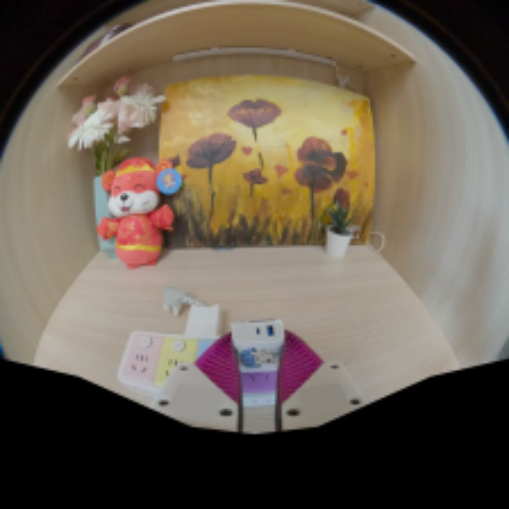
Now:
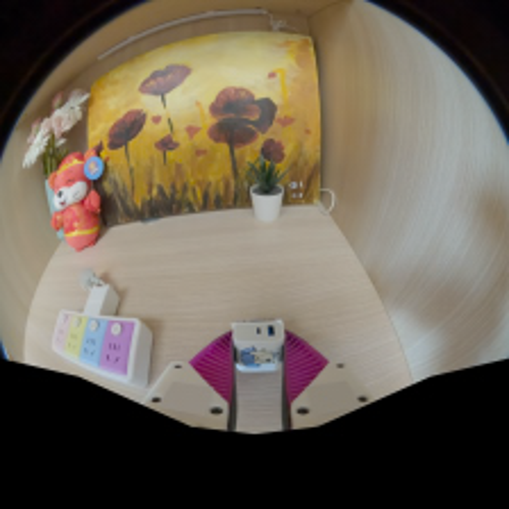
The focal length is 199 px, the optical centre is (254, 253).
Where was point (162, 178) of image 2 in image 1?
[246, 209]
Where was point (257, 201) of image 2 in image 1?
[332, 239]
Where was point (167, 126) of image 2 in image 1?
[257, 159]
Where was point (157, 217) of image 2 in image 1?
[233, 245]
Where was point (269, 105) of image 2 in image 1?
[341, 159]
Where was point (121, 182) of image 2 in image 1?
[198, 205]
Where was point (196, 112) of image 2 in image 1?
[285, 153]
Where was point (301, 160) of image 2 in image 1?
[360, 207]
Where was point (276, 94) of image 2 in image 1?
[346, 150]
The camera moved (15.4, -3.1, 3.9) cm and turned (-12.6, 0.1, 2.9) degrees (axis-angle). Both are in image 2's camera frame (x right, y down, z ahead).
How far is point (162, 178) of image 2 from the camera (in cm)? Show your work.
Match in image 1: (246, 209)
Lens distortion: too large to triangulate
Depth by eye ≈ 33.5 cm
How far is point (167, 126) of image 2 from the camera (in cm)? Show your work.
Match in image 1: (257, 159)
Lens distortion: too large to triangulate
Depth by eye ≈ 28.1 cm
